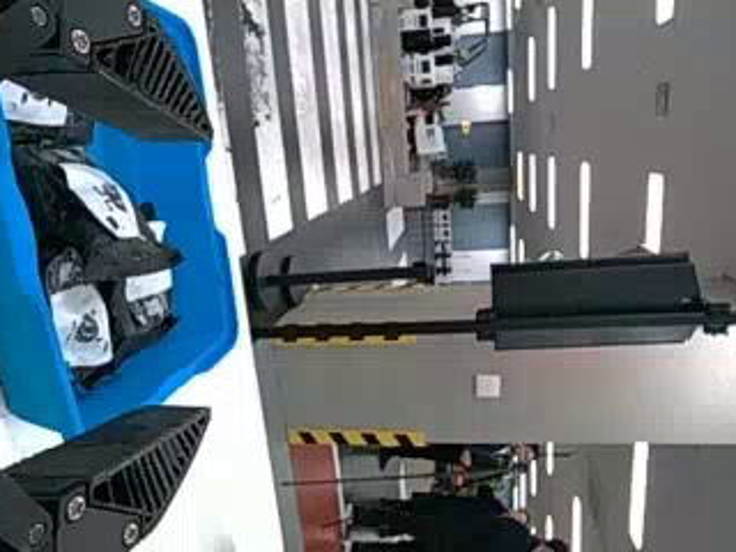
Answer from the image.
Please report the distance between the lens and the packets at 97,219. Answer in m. 0.34 m
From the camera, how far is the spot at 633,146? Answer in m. 4.66 m
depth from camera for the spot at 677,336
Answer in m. 1.77 m
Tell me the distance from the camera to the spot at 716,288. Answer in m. 2.84 m
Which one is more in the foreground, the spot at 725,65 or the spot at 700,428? The spot at 700,428
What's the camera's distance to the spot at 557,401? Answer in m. 2.60 m
